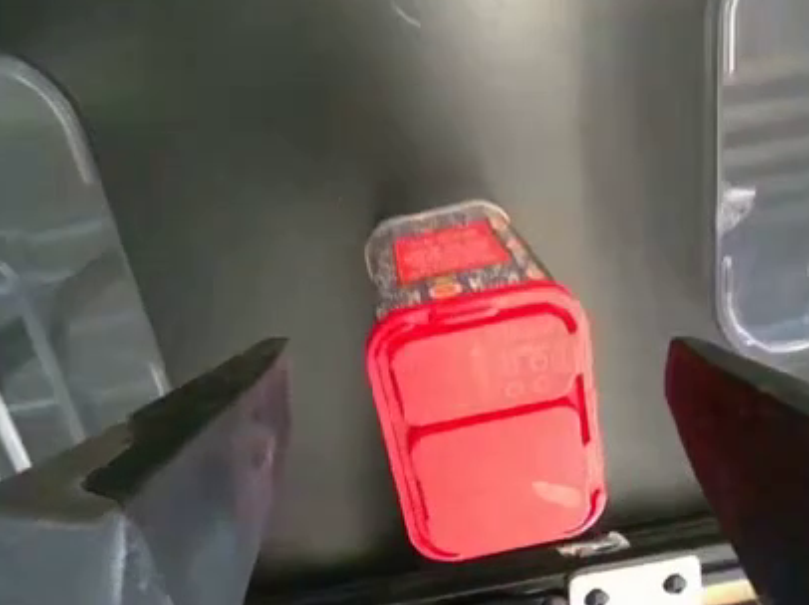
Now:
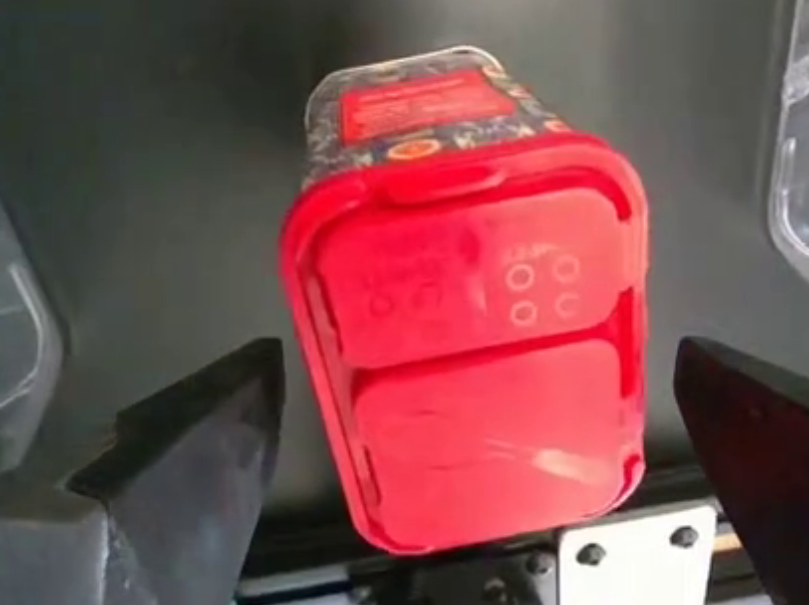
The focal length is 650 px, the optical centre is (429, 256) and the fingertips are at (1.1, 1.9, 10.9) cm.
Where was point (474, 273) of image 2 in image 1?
[482, 366]
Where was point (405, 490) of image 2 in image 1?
[445, 510]
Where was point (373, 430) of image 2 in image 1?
[422, 467]
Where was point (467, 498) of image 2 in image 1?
[486, 515]
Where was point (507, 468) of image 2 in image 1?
[511, 494]
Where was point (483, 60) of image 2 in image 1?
[491, 213]
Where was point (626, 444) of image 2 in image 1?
[590, 478]
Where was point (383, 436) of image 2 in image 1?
[429, 472]
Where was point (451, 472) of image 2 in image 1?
[474, 497]
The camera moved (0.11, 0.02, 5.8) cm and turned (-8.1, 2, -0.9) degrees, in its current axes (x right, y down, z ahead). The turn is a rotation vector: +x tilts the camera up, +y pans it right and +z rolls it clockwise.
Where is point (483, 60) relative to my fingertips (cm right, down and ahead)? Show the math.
Match in image 1: (491, 213)
Lens distortion: small
Corrected for the turn = (491, 213) rotated by (8.1, -2, 0.9) degrees = (471, 120)
Parallax in y = 120 - 60 = 60 px
Pixels from centre = 120 - 256 = -136 px
Depth = (focal length * move down - pixels from centre * move ahead) / parallax = (650 * 0.02 - (-136) * 5.8) / 60 = (13 - (-788.8)) / 60 = 801.8 / 60 = 13.4 cm
Right of the camera = (x - centre x) * depth / focal length = (483 - 429) * 13.4 / 650 = 1.1 cm
Down from the camera = (y - centre y) * depth / focal length = (60 - 256) * 13.4 / 650 = -4.0 cm
From the fingertips = (right, down, depth) - fingertips = (1.1, -4.0, 13.4) - (1.1, 1.9, 10.9) = (0.0, -5.9, 2.5) cm
Is that point where the fingertips would close? no
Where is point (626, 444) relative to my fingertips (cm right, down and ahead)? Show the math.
Match in image 1: (590, 478)
Lens distortion: small
Corrected for the turn = (590, 478) rotated by (8.1, -2, 0.9) degrees = (558, 380)
Parallax in x = 558 - 626 = -68 px
Pixels from centre = 558 - 429 = 129 px
Depth = (focal length * move right - pixels from centre * move ahead) / parallax = (650 * 0.11 - 129 * 5.8) / (-68) = (71.5 - 748.2) / (-68) = -676.7 / (-68) = 10.0 cm
Right of the camera = (x - centre x) * depth / focal length = (626 - 429) * 10.0 / 650 = 3.0 cm
Down from the camera = (y - centre y) * depth / focal length = (444 - 256) * 10.0 / 650 = 2.9 cm
From the fingertips = (right, down, depth) - fingertips = (3.0, 2.9, 10.0) - (1.1, 1.9, 10.9) = (1.9, 1.0, -0.9) cm
Is that point where the fingertips would close? yes
